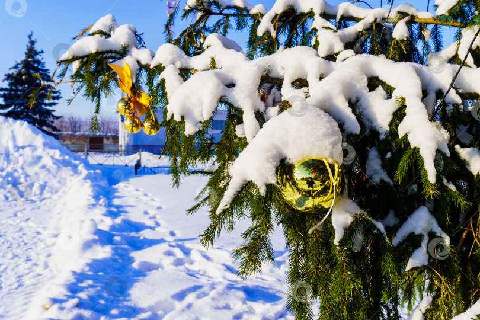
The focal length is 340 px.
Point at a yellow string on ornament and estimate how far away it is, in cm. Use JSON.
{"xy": [333, 201], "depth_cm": 70.1}
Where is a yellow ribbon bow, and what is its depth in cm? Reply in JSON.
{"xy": [128, 88], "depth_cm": 114.9}
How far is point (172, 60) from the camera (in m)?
1.074
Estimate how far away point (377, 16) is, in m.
1.200
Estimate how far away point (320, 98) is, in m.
0.783
